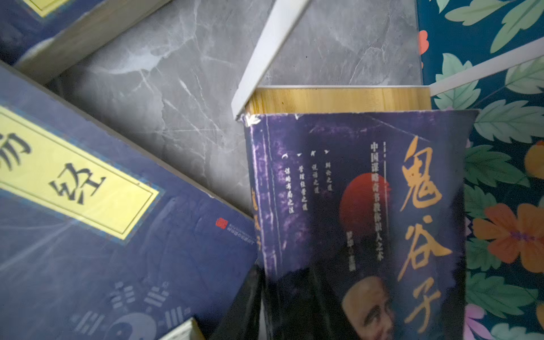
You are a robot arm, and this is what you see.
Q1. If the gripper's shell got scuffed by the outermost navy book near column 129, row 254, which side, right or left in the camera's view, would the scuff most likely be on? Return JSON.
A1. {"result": "left"}

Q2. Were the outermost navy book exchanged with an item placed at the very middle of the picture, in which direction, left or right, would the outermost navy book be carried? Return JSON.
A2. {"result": "right"}

